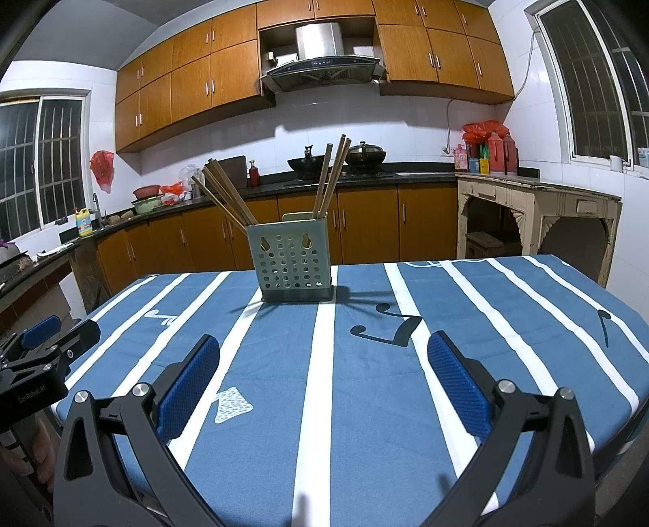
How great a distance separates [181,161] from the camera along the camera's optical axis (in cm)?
202.9

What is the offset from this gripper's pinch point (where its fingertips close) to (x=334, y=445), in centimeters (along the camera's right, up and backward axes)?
(0.8, -12.5, -5.0)

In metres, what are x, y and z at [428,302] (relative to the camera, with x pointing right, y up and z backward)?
(0.175, -0.065, -0.388)

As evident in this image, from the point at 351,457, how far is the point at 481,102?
2.561 meters

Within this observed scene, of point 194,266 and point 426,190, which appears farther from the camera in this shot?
point 194,266

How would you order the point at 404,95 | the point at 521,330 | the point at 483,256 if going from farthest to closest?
the point at 404,95 > the point at 483,256 > the point at 521,330

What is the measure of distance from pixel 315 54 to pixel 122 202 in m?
2.235

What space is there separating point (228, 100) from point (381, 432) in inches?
80.35

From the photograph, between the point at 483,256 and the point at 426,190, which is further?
the point at 426,190

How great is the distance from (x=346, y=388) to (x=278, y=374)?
0.082 m

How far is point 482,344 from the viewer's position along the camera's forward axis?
26.8cm

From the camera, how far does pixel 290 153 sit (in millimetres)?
1957

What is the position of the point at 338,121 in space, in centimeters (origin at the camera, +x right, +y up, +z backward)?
(12.0, 116.8, -183.4)

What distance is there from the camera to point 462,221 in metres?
1.391

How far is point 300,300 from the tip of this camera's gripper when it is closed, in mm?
312

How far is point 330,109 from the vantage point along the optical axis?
1802mm

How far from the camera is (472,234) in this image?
1.263 meters

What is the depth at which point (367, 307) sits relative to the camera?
0.400 m

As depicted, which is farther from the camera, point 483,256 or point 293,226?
point 483,256

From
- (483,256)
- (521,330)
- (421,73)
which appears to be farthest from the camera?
(421,73)

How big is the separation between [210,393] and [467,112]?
2508 millimetres

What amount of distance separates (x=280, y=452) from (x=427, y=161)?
219.2 cm

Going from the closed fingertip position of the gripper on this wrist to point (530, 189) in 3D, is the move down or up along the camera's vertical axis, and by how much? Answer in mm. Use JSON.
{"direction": "up", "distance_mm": 306}

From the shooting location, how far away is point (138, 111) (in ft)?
4.967

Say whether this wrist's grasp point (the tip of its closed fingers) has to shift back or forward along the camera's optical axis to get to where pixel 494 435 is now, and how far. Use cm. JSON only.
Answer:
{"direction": "back", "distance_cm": 8.6}

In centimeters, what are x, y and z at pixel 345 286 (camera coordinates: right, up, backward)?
(4.2, -4.4, -47.8)

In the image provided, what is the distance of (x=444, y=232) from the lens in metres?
1.524
